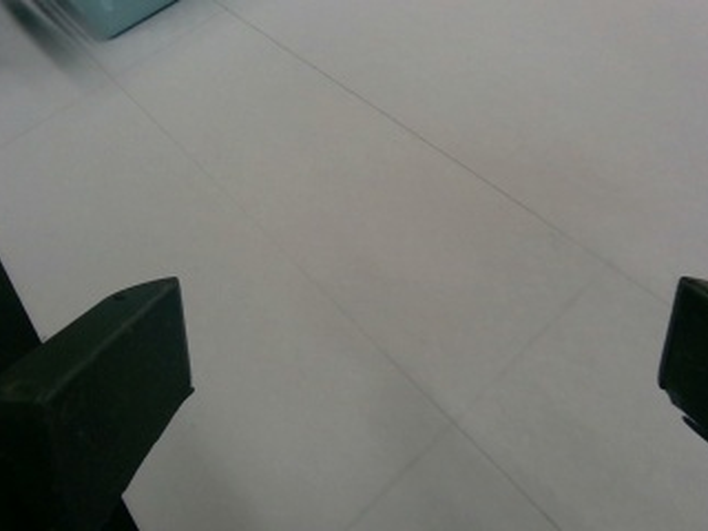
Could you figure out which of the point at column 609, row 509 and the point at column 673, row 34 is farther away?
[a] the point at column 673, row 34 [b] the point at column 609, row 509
[a]
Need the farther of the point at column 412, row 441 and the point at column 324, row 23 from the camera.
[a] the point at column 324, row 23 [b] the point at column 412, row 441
[a]
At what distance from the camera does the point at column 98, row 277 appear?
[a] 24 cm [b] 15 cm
[a]
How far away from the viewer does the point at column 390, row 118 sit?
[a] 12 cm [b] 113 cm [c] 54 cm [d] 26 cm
[d]
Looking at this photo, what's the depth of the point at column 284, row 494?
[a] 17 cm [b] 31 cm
[a]
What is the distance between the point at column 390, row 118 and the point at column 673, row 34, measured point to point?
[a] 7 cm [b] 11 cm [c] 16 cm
[c]
